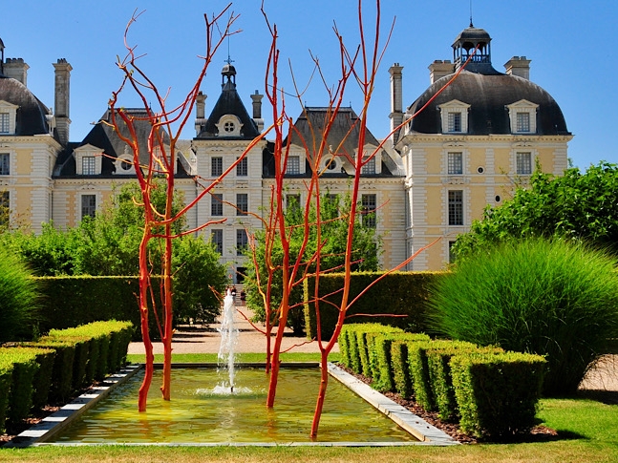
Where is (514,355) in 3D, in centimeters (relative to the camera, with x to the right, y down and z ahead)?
(159, 97, 717)

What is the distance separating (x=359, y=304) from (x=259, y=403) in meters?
9.12

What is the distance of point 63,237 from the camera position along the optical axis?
25.8 m

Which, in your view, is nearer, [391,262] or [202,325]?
[202,325]

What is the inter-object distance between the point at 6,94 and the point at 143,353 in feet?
100

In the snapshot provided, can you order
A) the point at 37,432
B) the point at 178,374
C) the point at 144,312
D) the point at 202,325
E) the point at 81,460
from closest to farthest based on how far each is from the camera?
1. the point at 81,460
2. the point at 37,432
3. the point at 144,312
4. the point at 178,374
5. the point at 202,325

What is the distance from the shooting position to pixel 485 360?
22.7 feet

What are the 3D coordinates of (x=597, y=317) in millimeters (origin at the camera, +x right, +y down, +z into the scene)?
(2880, 864, 9318)

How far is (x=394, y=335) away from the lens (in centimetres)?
1015

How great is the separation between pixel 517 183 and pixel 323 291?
17.0 ft

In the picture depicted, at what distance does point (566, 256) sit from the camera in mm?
9482

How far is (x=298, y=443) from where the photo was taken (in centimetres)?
633

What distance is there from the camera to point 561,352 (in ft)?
30.6

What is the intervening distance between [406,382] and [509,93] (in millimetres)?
36500

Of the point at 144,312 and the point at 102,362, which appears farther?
the point at 102,362

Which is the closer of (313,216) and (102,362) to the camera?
(102,362)

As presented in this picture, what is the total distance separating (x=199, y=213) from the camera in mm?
43343

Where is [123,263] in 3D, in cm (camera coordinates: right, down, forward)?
(-462, 81, 2205)

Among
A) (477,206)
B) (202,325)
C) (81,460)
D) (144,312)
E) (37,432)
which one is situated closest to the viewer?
(81,460)

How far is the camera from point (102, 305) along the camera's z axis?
17071 millimetres

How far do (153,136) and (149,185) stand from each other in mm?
423

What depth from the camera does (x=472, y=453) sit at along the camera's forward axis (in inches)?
237

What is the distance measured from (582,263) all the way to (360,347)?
3132 mm
